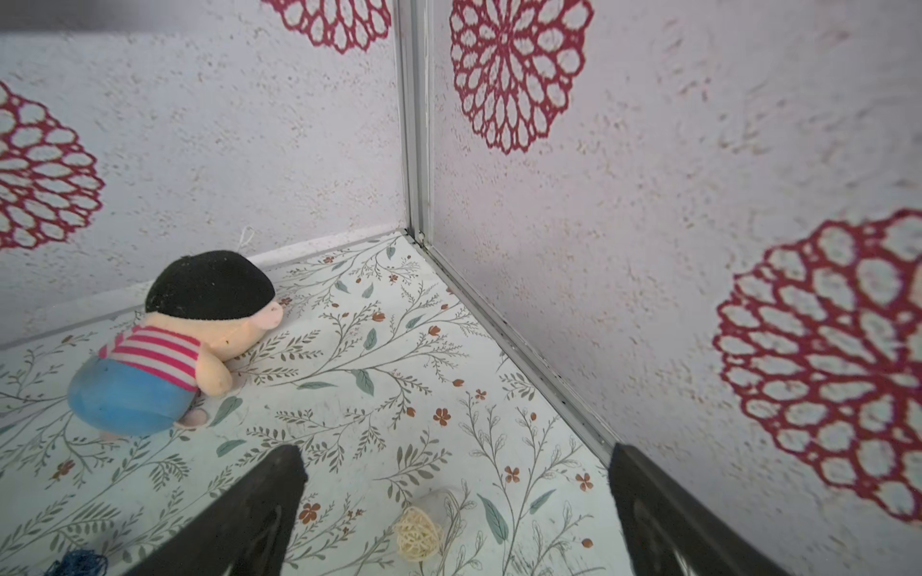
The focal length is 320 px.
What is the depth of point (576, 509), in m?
0.26
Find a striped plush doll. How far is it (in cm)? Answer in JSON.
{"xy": [212, 308], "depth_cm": 30.4}
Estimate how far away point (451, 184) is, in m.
0.50
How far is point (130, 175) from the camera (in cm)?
37.7
